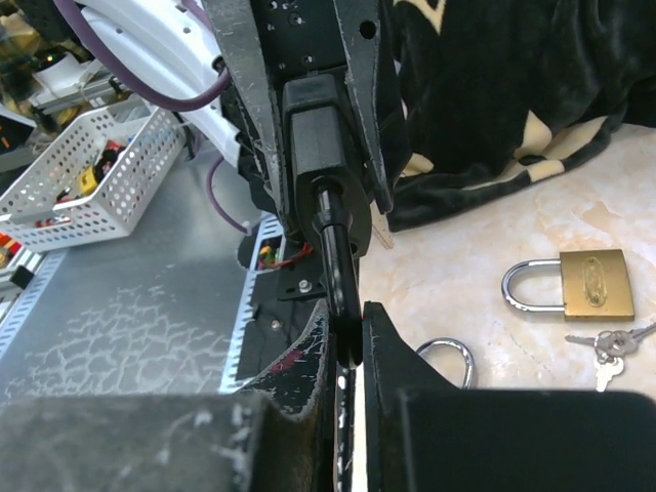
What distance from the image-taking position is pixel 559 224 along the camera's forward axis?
0.410 meters

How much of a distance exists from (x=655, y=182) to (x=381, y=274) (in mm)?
282

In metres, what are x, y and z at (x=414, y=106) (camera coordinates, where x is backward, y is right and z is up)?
(-0.499, 0.099, 0.160)

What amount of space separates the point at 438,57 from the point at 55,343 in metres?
0.562

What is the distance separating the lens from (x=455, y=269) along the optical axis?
42.4 centimetres

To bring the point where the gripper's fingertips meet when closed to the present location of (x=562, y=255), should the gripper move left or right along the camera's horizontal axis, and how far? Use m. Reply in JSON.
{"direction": "right", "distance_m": 0.195}

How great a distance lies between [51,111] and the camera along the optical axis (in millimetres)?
1300

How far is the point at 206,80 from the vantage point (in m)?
0.376

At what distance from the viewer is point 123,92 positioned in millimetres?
1206

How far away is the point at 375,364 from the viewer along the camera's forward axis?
0.090m

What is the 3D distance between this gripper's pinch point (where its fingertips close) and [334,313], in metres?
0.021

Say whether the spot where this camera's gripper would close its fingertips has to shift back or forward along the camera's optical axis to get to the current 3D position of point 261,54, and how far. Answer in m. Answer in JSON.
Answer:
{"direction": "forward", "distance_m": 0.043}

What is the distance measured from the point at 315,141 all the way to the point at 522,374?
10.86 inches

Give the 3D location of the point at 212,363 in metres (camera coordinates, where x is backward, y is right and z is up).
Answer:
(-0.457, -0.115, -0.118)

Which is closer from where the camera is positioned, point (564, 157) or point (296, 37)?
point (296, 37)

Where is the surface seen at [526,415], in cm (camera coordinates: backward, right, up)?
(-3.2, 1.5, -1.3)

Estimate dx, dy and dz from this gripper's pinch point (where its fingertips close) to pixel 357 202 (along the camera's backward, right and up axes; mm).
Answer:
(-5, 0, 37)

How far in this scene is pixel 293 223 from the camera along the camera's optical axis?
0.168 m

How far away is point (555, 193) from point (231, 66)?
36.8 cm

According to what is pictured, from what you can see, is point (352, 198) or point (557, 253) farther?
point (557, 253)

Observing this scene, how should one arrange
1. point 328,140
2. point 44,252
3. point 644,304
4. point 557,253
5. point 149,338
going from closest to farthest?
1. point 328,140
2. point 644,304
3. point 557,253
4. point 149,338
5. point 44,252

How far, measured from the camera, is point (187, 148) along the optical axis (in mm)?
804

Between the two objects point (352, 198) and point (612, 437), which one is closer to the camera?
point (612, 437)

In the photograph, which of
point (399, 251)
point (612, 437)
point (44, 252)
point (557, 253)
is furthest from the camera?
point (44, 252)

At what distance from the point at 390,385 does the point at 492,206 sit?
0.421 meters

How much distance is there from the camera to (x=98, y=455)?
33 millimetres

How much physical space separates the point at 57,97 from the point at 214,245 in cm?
94.6
